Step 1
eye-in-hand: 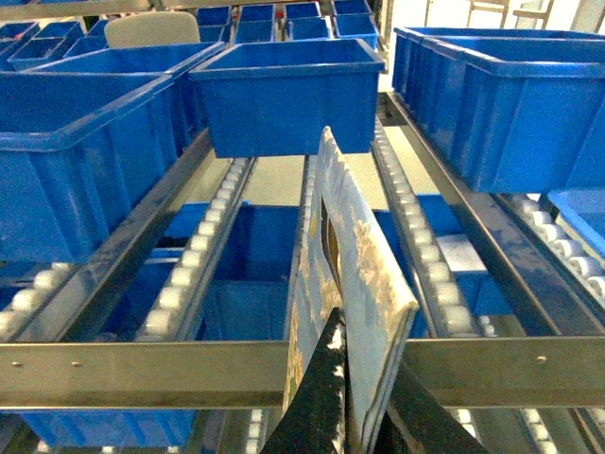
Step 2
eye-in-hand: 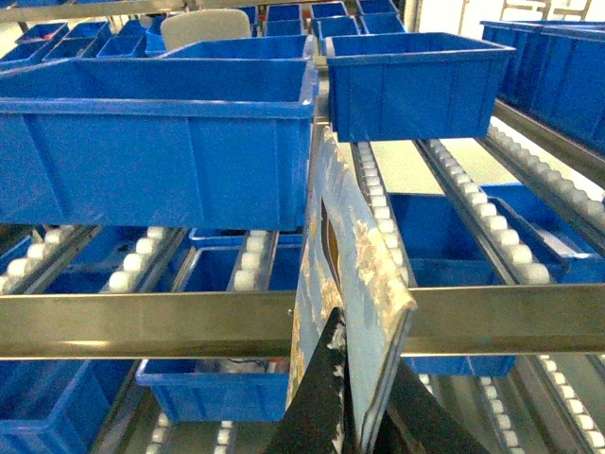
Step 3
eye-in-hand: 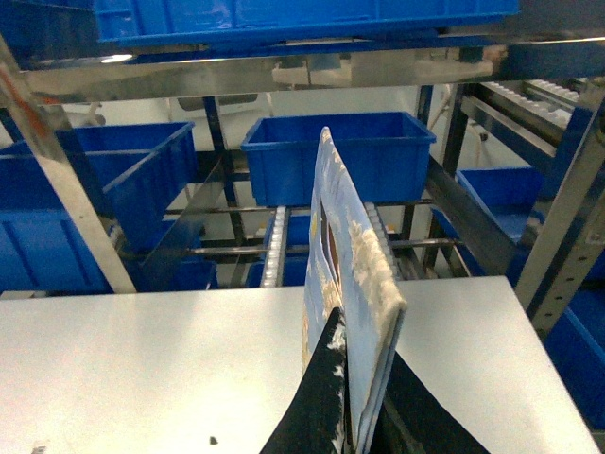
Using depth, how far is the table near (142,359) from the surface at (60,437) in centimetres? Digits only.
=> 12.4
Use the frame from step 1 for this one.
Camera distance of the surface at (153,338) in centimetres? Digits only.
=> 41.4
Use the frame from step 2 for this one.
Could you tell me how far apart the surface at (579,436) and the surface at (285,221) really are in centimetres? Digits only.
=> 62.2
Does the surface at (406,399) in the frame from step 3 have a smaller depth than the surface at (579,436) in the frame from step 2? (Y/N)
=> Y
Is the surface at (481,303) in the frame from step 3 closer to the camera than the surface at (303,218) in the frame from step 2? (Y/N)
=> N
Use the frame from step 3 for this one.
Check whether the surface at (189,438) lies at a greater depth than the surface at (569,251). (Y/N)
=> N
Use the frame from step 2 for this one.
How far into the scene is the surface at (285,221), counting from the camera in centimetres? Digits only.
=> 49.5
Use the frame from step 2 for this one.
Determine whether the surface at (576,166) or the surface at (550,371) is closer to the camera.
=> surface at (576,166)
